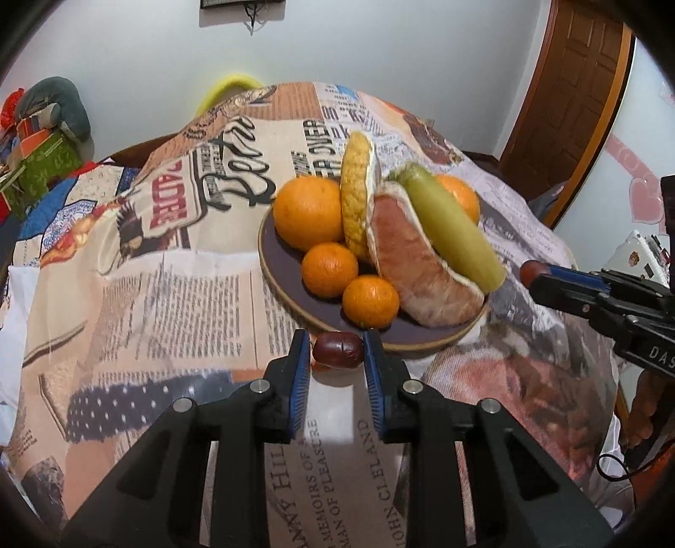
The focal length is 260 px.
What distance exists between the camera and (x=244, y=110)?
1.284 ft

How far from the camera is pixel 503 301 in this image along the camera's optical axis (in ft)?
0.631

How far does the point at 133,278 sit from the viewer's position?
153 millimetres

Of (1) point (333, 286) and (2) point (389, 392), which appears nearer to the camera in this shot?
(2) point (389, 392)

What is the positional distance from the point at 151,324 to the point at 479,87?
85.97 inches

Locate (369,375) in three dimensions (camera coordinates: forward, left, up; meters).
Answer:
(0.093, -0.012, -0.040)

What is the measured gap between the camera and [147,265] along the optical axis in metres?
0.159

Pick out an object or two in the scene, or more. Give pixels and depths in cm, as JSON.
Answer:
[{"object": "red date", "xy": [338, 349], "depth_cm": 11.7}]

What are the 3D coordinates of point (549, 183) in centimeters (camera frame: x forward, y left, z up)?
(142.0, -163.2, 68.5)

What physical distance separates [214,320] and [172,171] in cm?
20.7

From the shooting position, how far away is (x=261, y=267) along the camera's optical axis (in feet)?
0.609

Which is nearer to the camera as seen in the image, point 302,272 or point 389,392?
point 389,392

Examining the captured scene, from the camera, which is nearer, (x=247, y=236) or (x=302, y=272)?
(x=302, y=272)

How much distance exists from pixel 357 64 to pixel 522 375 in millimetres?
1549

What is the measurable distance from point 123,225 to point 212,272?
0.133m

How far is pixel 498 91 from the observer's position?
1.381 metres

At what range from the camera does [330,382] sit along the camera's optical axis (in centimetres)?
14.0

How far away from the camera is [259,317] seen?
15.8cm
